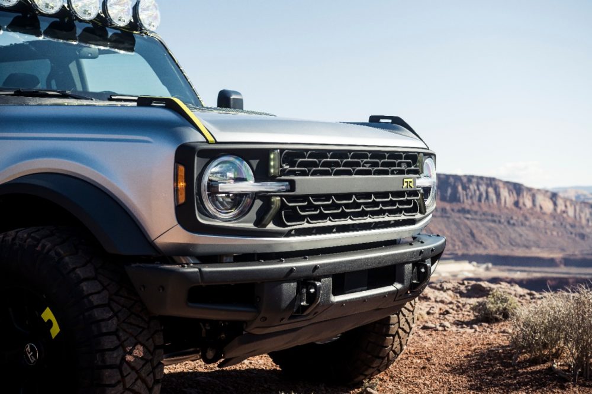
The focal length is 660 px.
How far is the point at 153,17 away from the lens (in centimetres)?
489

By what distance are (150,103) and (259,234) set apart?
33.4 inches

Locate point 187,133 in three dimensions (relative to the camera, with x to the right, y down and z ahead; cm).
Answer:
(-47, -27, 288)

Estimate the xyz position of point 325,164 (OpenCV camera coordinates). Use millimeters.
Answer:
(147, -162, 3314)

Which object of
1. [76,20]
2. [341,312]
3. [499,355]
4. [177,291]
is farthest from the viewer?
[499,355]

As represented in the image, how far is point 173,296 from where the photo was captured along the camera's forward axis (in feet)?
9.39

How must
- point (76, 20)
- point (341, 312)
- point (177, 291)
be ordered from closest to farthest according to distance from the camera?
point (177, 291) → point (341, 312) → point (76, 20)

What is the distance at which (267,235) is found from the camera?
3.05 meters

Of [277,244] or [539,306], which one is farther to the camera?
[539,306]

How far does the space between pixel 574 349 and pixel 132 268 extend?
3935 millimetres

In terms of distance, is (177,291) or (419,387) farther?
(419,387)

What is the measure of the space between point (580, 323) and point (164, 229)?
3910mm

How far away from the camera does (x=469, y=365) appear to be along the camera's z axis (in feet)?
18.9

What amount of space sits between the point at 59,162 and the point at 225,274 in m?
0.97

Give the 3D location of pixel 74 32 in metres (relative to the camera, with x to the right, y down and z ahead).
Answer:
(-1.50, -1.11, 4.47)

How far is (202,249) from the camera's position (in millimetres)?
2926

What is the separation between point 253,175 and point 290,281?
52cm

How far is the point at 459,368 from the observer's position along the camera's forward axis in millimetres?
5684

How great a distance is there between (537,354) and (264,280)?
3526 millimetres

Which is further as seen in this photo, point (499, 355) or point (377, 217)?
point (499, 355)

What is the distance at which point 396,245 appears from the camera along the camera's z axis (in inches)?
148

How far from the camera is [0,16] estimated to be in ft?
13.6

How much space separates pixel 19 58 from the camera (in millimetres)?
4074
